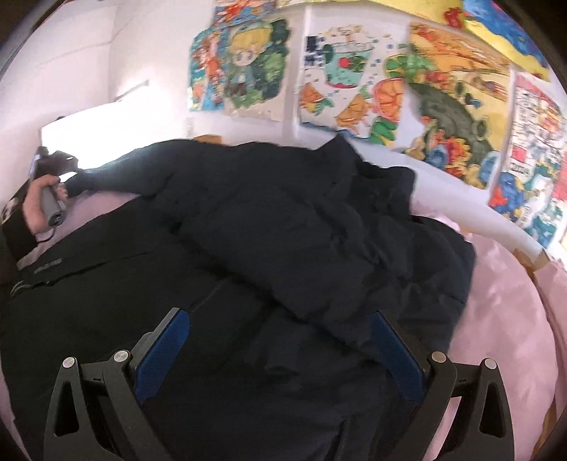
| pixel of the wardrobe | wardrobe not visible |
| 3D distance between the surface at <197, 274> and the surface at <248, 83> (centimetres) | 62.6 |
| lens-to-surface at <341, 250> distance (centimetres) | 22.7 |
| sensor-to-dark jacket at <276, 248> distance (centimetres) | 22.1 |
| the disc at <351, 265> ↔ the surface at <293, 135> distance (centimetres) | disc not visible |
